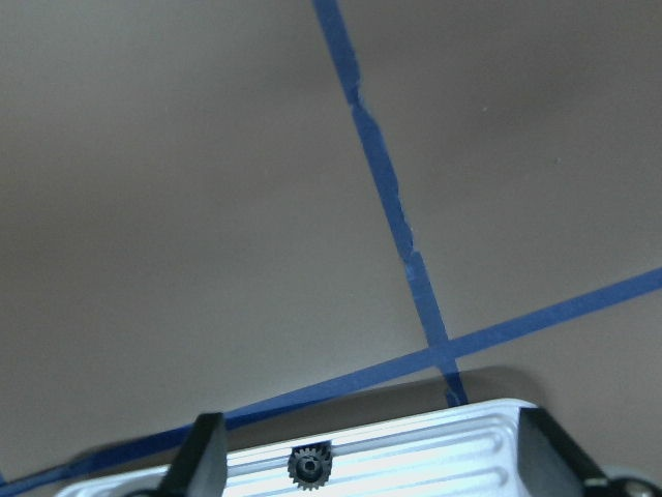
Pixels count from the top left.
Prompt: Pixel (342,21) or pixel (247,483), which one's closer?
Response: pixel (342,21)

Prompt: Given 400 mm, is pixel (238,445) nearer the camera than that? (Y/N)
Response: Y

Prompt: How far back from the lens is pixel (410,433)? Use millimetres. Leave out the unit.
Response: 239

